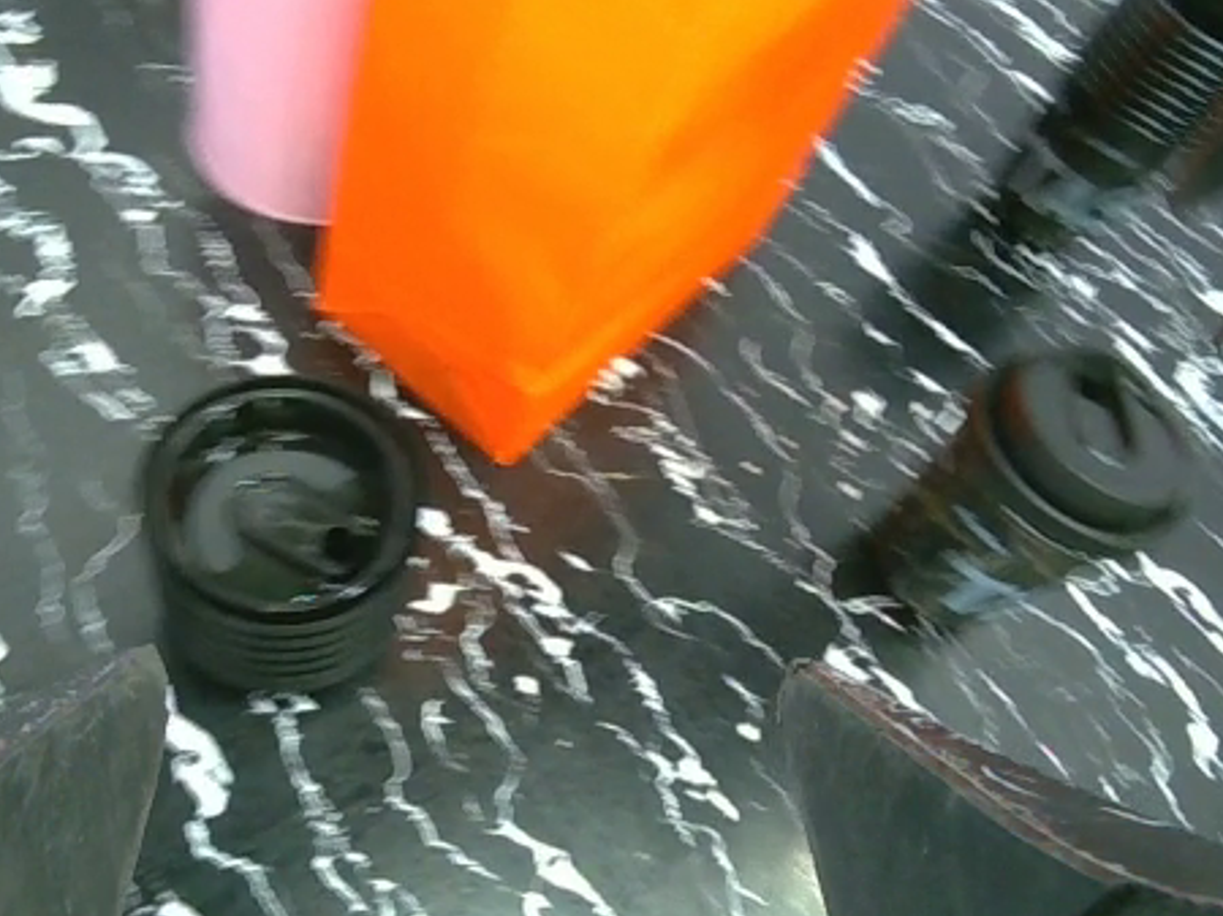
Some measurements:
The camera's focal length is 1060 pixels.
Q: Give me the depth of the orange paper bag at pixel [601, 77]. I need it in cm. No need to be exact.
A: It's 29 cm away.
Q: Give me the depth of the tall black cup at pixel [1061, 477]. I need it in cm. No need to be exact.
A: It's 36 cm away.
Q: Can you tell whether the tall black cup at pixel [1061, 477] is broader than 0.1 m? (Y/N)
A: N
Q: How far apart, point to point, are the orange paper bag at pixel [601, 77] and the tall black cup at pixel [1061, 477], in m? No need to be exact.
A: I get 0.21 m.
